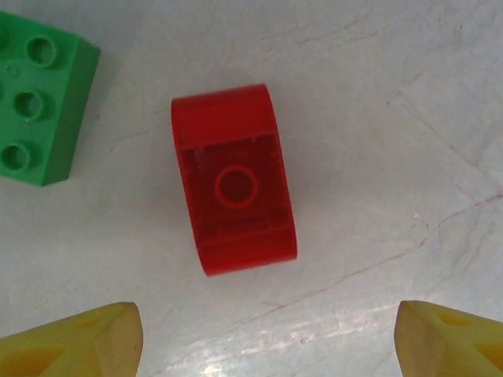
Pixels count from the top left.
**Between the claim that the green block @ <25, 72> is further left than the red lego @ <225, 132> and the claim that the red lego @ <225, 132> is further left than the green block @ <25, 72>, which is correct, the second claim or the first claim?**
the first claim

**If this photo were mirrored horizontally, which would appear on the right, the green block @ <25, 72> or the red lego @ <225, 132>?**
the green block

